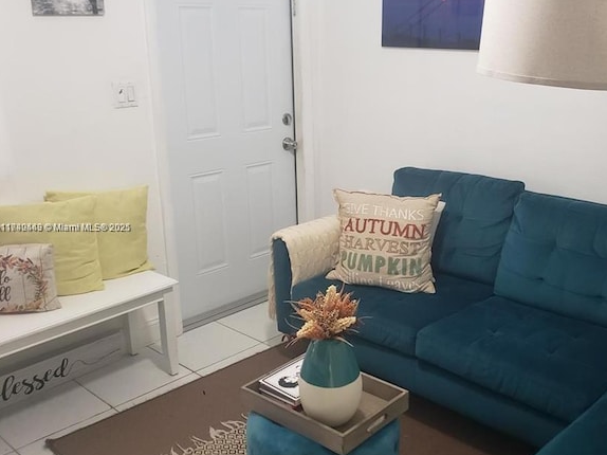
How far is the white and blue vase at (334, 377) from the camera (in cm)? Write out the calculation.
Endpoints: (333, 338), (332, 427)
True span: about 25.4 cm
Span in the image = sqrt((333 - 332)^2 + (427 - 338)^2) = 89 px
Focal length: about 660 px
Distance from the camera = focal length * true span / span in the image = 660 * 25.4 / 89 = 188.4 cm
